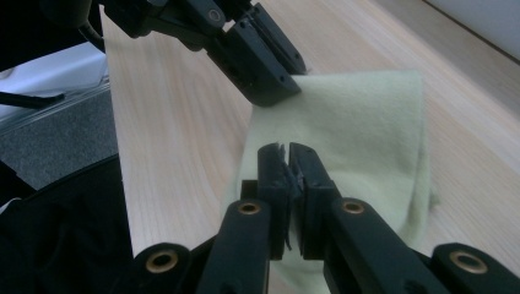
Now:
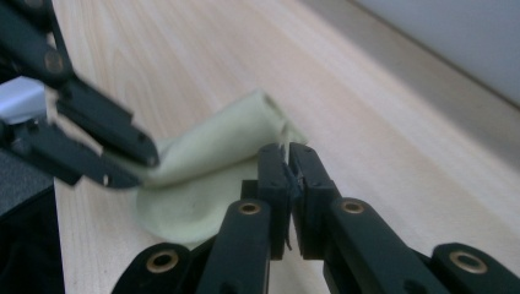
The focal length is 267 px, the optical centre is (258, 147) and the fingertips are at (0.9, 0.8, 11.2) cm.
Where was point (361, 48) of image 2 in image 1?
[452, 63]
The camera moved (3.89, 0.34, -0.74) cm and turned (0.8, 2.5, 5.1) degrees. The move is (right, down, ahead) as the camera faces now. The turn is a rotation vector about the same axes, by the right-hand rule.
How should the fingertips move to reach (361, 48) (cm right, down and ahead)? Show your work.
In image 1: (452, 63)
Lens distortion: small
With the camera's turn undone = (452, 63) rotated by (-0.8, -2.5, -5.1) degrees = (426, 54)
Shift in x = 426 − 361 = 65 px
Pixels from centre = 426 − 258 = 168 px
Depth = (focal length × move right − pixels from centre × move ahead) ÷ shift = (267 × 3.89 − 168 × (-0.74)) ÷ 65 = (1038.63 − (-124.32)) ÷ 65 = 1162.95 ÷ 65 = 17.9 cm
Right of the camera = (x − centre x) × depth ÷ focal length = (361 − 258) × 17.9 ÷ 267 = 6.9 cm
Down from the camera = (y − centre y) × depth ÷ focal length = (48 − 147) × 17.9 ÷ 267 = -6.6 cm
From the fingertips = (right, down, depth) − fingertips = (6.9, -6.6, 17.9) − (0.9, 0.8, 11.2) = (6.0, -7.4, 6.7) cm
Between the fingers? no
